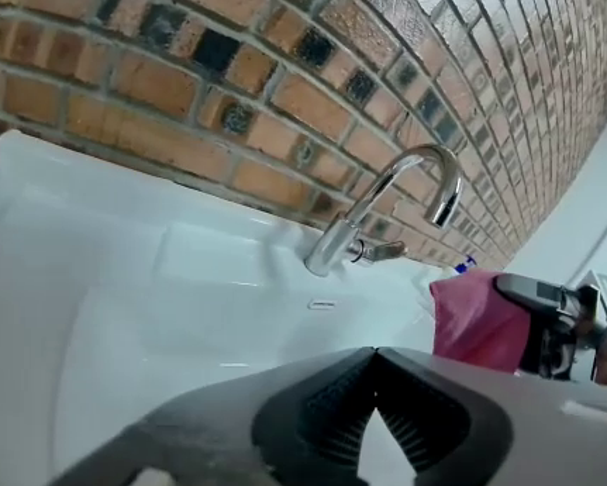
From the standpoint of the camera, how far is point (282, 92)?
249mm

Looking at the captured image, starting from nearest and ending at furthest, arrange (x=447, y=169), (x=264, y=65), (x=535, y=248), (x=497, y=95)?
(x=447, y=169)
(x=264, y=65)
(x=497, y=95)
(x=535, y=248)

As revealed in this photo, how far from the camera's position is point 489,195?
0.471 meters

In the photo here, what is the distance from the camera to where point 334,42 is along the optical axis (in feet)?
0.694

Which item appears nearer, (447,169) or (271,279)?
(447,169)

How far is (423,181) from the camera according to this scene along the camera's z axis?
40.1 cm

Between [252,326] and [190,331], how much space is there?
75 millimetres

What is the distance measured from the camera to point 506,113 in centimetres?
30.2

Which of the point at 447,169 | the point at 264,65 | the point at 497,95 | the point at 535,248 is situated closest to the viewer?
the point at 447,169

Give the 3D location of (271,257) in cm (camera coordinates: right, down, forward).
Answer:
(-5.0, 2.2, 33.8)

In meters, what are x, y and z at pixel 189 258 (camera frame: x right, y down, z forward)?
(-0.147, 0.020, 0.274)

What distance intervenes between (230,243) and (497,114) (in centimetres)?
61.0

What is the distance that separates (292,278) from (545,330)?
13.62 inches

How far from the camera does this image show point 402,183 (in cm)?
39.5

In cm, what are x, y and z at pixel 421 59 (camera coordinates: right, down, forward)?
(16.2, -28.9, 23.0)

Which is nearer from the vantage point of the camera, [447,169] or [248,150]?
[447,169]

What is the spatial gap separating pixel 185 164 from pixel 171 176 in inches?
1.13

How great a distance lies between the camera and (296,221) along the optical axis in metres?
0.388

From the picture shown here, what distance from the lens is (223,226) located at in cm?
31.8

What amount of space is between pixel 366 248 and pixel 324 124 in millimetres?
213

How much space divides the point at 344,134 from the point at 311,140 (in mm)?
52

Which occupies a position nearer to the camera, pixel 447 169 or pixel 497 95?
pixel 447 169

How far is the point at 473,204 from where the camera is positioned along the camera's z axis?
1.581ft
